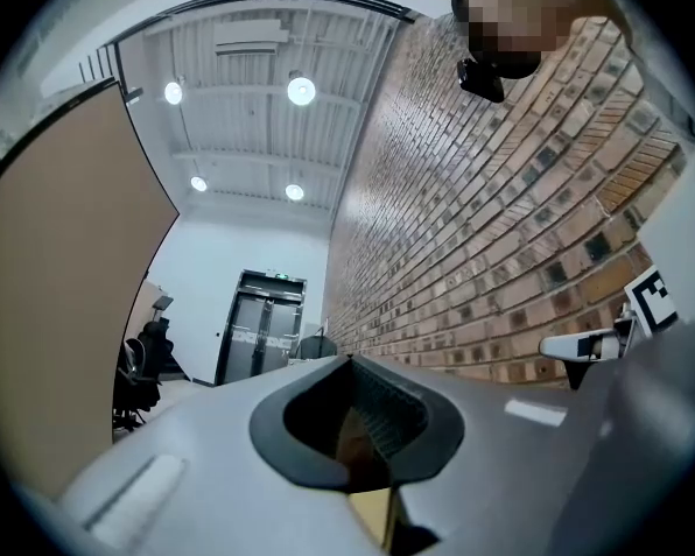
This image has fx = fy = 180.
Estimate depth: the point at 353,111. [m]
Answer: 2.962 m
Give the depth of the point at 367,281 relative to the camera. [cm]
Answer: 138.0 cm
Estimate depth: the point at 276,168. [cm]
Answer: 416.2 cm
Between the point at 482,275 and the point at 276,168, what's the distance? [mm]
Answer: 5323 mm
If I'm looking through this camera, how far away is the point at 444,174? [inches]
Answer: 24.0 in
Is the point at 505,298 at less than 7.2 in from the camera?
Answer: no
